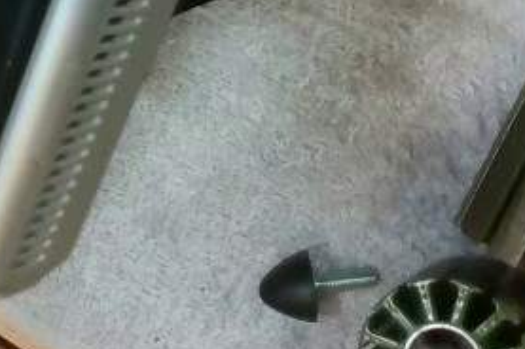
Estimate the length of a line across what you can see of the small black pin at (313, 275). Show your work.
True span: about 1.5 cm
Opposite edges: (299, 251), (327, 298)
Apparent span = sqrt((327 - 299)^2 + (298 - 251)^2) = 55 px
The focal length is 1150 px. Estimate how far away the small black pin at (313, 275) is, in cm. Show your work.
Distance from the camera = focal length * true span / apparent span = 1150 * 1.5 / 55 = 31.4 cm
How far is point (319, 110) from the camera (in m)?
0.32
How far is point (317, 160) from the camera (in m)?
0.32
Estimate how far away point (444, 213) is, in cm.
30.7
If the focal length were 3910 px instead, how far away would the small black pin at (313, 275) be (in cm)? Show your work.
Distance from the camera = focal length * true span / apparent span = 3910 * 1.5 / 55 = 106.6 cm
